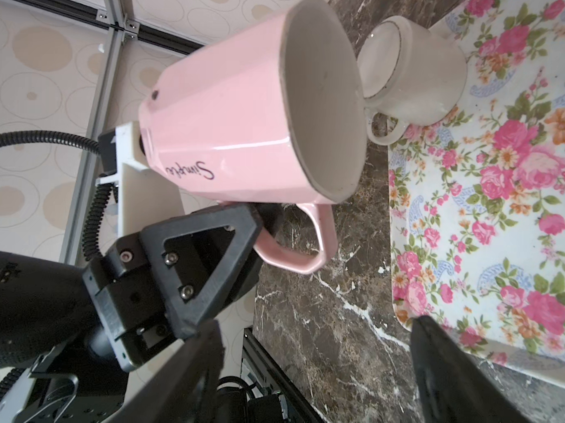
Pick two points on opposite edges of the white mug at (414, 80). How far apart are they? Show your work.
Actual size: about 10.2 cm
Edge pixels: (405, 18), (421, 126)
Size in the image = sqrt((421 - 405)^2 + (126 - 18)^2) = 109 px
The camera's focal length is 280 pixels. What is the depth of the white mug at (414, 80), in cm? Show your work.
Distance from the camera = focal length * actual size / size in the image = 280 * 10.2 / 109 = 26.2 cm
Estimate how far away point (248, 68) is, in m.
0.101
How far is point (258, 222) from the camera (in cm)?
14.6
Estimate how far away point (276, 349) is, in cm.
58.2
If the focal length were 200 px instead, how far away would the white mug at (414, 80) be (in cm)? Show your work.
Distance from the camera = focal length * actual size / size in the image = 200 * 10.2 / 109 = 18.7 cm
